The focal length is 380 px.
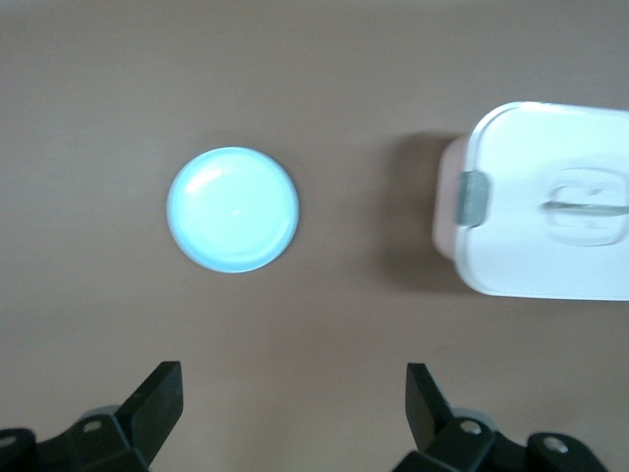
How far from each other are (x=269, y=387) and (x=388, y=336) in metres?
0.215

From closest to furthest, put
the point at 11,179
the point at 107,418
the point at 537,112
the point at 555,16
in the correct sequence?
the point at 107,418, the point at 537,112, the point at 11,179, the point at 555,16

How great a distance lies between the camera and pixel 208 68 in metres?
0.548

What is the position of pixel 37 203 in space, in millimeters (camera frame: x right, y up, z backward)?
(-408, 54, -551)

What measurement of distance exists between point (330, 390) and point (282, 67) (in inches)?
20.49

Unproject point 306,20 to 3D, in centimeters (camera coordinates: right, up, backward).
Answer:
(-1.7, 32.1, -55.1)

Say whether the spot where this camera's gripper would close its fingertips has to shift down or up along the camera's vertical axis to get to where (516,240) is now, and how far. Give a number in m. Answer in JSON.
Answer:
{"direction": "up", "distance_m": 0.062}

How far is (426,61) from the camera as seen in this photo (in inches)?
22.73

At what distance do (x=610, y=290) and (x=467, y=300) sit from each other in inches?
7.89

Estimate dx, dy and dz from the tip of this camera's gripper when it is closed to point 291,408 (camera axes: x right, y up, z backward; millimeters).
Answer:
(-34, -221, -474)

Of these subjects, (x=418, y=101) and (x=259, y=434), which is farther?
(x=259, y=434)

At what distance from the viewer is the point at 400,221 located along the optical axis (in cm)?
61.1

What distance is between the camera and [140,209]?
567mm

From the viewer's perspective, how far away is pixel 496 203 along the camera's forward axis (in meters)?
0.459

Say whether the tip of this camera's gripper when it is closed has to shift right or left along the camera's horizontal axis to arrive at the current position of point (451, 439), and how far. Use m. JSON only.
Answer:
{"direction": "right", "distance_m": 0.046}

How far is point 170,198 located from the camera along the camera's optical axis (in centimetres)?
55.6

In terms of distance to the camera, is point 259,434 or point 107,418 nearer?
point 107,418

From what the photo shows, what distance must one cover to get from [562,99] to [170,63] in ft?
2.001

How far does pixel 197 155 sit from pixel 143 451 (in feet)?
1.632

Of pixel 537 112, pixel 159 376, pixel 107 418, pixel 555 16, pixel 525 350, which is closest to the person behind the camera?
pixel 107 418

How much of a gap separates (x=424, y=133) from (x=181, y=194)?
1.251 feet

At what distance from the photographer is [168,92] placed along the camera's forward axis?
0.547 m

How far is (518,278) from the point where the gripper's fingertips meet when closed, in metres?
0.410

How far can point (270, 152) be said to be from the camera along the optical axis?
57.4cm

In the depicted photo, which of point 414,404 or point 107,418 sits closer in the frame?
point 107,418

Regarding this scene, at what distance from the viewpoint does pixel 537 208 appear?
466mm

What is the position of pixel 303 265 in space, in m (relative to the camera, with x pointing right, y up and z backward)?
(-0.023, -0.039, -0.605)
